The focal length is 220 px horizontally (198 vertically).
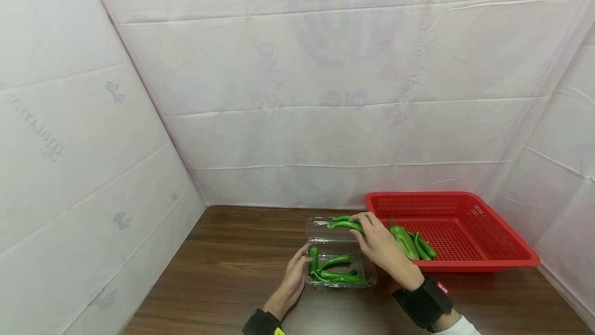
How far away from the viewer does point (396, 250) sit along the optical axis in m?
0.421

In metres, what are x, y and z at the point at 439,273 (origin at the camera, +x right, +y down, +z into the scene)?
(0.346, 0.303, 0.560)

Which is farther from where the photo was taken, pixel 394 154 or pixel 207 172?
pixel 207 172

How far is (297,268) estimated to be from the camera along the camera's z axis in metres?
0.523

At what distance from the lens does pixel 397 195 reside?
70.4cm

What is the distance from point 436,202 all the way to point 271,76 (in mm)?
647

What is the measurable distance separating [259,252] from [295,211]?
0.699 ft

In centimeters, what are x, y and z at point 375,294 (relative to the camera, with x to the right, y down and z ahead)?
(17.8, 35.4, 54.6)

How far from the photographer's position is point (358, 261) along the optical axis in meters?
0.600

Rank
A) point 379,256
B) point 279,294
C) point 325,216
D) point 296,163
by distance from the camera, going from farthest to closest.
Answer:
point 325,216 → point 296,163 → point 279,294 → point 379,256

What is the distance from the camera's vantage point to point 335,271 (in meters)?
0.571

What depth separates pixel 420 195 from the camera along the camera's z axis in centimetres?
69.8

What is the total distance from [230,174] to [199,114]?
230 mm

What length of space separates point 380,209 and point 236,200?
0.505 metres

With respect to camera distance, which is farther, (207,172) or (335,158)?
(207,172)

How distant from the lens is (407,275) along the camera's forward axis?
0.386m

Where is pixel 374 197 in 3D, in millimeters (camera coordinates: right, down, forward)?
(224, 107, 697)

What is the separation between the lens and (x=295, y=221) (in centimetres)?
74.3

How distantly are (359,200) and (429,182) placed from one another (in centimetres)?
22.3

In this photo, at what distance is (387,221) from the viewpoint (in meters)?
0.715

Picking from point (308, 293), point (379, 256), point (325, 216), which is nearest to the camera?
point (379, 256)

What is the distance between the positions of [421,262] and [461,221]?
0.260 metres
